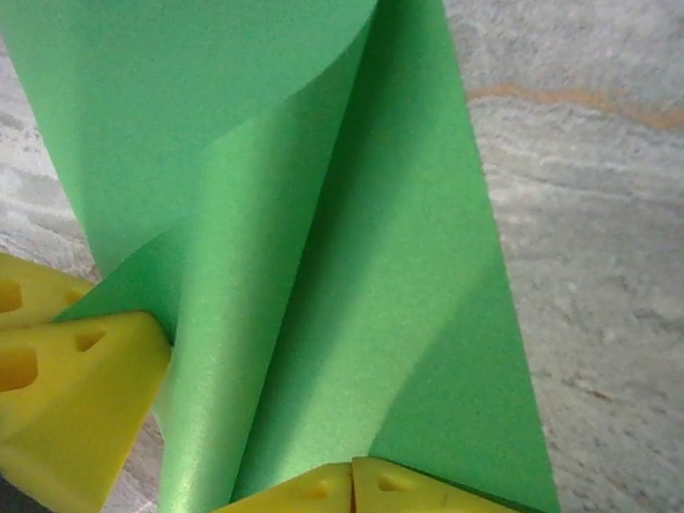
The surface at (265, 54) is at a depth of 7.9 cm.
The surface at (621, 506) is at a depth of 6.4 cm.
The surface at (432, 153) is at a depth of 6.6 cm.
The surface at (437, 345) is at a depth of 7.4 cm.
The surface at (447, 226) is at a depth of 6.8 cm.
